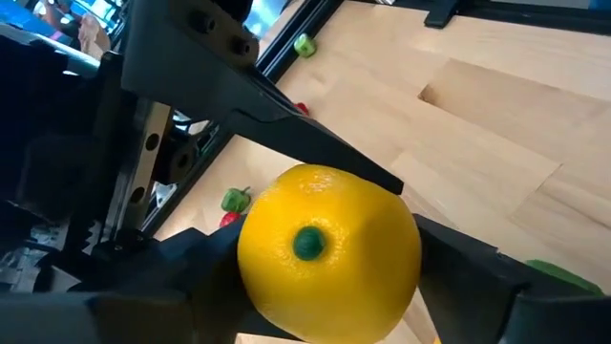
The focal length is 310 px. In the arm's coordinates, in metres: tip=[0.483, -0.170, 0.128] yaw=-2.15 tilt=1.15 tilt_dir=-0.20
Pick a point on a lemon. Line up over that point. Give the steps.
Lemon: at (326, 252)
Spot straight below the gripper: (459, 307)
Gap right in the picture ≈ 0.018 m (measured parallel to the ground, though from here the point appears left of the landing spot)
Gap up in the picture ≈ -0.024 m (measured parallel to the ground, though from here the point appears above the landing spot)
Picture right, in the arm's axes = (cos(yaw), sin(yaw)) = (cos(-2.15), sin(-2.15)) = (-0.547, -0.837)
Picture up, in the arm's axes = (-sin(yaw), cos(yaw)) = (0.837, -0.547)
Move = gap right × picture right + gap up × picture up = 0.018 × (-0.547, -0.837) + (-0.024) × (0.837, -0.547) = (-0.030, -0.002) m
Goal = tip + move = (0.483, -0.170) + (-0.030, -0.002) = (0.453, -0.172) m
Distance to move = √((-0.030)² + (-0.002)²) = 0.030 m
Lined up before the move (within 0.02 m)? 0.030 ≥ 0.02, so no
